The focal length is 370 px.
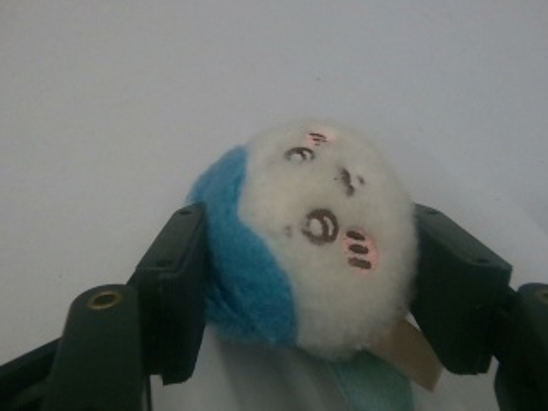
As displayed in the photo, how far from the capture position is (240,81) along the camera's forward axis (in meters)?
0.159

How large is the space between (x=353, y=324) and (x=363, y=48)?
139 mm

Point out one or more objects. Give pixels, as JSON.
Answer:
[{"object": "plush toy", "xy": [309, 245]}]

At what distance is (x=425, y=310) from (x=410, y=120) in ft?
0.297

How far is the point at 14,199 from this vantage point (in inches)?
5.00

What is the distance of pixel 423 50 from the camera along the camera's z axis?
0.560 feet

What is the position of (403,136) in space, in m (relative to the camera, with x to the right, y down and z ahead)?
(0.049, -0.027, 0.144)

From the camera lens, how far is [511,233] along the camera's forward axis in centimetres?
12.2

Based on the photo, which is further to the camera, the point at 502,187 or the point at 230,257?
the point at 502,187

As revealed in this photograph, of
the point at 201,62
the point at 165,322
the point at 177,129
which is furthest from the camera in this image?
the point at 201,62

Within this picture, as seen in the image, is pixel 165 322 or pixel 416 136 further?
pixel 416 136

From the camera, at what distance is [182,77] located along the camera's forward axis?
0.160 metres

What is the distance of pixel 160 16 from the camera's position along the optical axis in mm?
183

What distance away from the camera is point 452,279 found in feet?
0.237

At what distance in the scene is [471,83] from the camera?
0.524 ft

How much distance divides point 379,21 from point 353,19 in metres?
0.012

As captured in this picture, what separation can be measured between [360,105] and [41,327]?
0.136m

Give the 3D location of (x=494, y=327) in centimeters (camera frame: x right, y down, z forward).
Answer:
(4.0, 2.2, 6.9)
